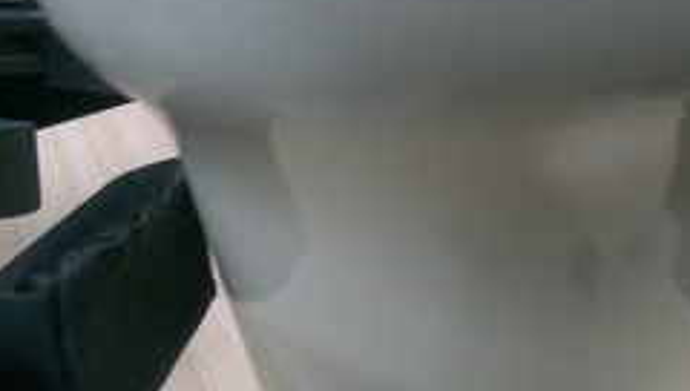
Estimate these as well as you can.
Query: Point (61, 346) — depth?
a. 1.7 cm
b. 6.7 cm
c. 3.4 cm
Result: b.
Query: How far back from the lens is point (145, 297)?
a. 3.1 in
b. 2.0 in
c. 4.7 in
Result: a.
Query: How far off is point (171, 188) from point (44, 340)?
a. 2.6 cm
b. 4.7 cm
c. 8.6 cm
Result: a.
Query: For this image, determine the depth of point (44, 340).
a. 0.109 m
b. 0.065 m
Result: b.
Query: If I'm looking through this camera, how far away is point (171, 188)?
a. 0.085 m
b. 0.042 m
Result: a.
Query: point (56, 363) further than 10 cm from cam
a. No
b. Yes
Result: a.
